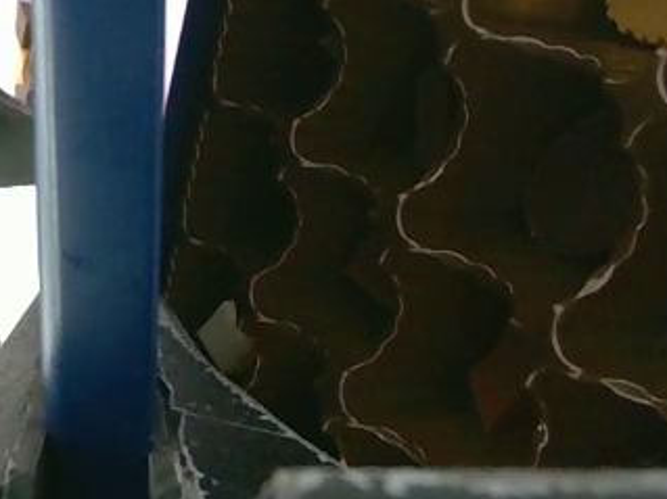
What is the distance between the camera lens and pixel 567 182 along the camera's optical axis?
0.195 meters

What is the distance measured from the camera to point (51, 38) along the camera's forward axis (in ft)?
0.236

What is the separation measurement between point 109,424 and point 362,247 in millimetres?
157

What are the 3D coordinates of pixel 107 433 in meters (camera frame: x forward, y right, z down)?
(0.085, -0.022, 0.018)

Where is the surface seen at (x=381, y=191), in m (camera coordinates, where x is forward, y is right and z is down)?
(0.212, 0.010, -0.013)

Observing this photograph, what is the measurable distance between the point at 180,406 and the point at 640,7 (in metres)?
0.127

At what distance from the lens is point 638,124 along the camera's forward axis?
5.78 inches

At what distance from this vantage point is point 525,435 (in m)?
0.200

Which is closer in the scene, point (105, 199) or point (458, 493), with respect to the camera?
point (458, 493)

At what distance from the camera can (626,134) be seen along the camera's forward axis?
14.8 centimetres

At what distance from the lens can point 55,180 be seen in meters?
0.077

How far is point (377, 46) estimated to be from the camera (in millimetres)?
214

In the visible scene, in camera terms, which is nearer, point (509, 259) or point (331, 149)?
point (509, 259)

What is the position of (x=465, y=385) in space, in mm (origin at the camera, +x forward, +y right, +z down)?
(216, 27, 30)

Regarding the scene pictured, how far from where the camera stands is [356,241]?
0.238 meters

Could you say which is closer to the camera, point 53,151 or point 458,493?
point 458,493

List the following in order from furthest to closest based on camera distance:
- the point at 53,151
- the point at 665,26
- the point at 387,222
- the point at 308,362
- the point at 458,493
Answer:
1. the point at 308,362
2. the point at 387,222
3. the point at 665,26
4. the point at 53,151
5. the point at 458,493

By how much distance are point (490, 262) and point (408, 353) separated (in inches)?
1.29

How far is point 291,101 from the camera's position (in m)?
0.251

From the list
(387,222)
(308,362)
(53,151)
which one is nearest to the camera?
(53,151)

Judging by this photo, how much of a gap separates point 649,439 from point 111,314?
11.9 centimetres

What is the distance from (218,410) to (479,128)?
111 mm
